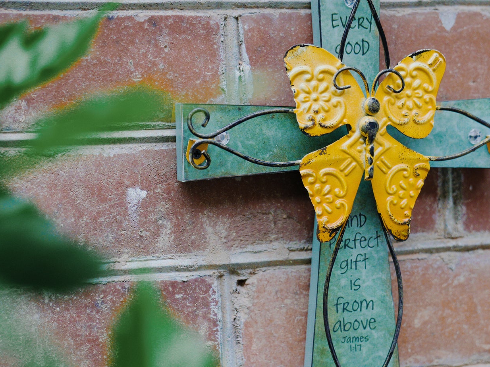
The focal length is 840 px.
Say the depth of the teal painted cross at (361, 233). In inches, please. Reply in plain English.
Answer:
The distance from the camera to the teal painted cross at (361, 233) is 17.9 in.
